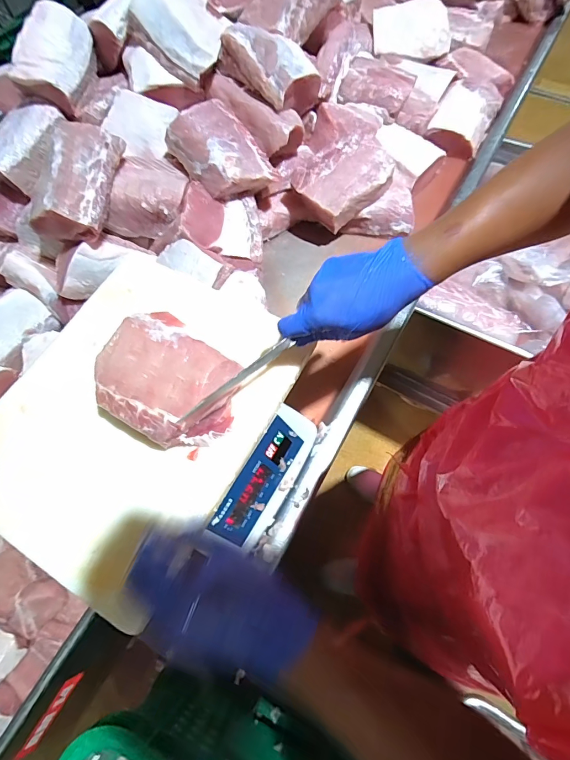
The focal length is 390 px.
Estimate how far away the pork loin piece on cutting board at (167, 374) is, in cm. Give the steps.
Opposite edges: (103, 346), (230, 426)
True span ≈ 16.9 cm
Span in the image = √((230 - 103)² + (426 - 346)²) = 150 px
Depth = focal length × true span / span in the image = 390 × 16.9 / 150 = 43.9 cm
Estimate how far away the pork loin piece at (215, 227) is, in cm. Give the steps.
Opposite edges: (179, 214), (262, 237)
True span ≈ 15.7 cm
Span in the image = √((262 - 179)² + (237 - 214)²) = 86 px
Depth = focal length × true span / span in the image = 390 × 15.7 / 86 = 71.2 cm
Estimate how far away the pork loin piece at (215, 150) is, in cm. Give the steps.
Opposite edges: (182, 111), (254, 193)
True span ≈ 19.3 cm
Span in the image = √((254 - 182)² + (193 - 111)²) = 109 px
Depth = focal length × true span / span in the image = 390 × 19.3 / 109 = 69.1 cm
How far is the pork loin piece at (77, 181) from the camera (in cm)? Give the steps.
Opposite edges: (92, 124), (61, 241)
True span ≈ 19.0 cm
Span in the image = √((92 - 61)² + (241 - 124)²) = 121 px
Depth = focal length × true span / span in the image = 390 × 19.0 / 121 = 61.2 cm
